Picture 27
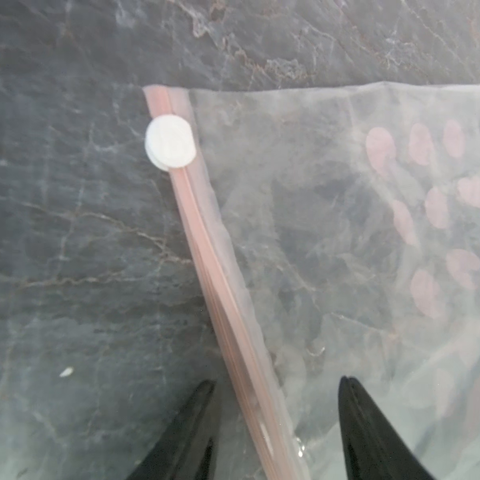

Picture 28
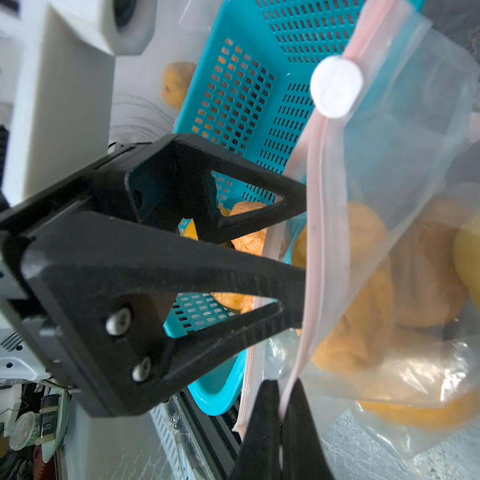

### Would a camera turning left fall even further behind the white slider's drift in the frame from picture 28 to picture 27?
no

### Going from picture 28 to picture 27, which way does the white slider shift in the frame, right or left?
left

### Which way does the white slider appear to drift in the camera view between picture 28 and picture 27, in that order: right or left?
left

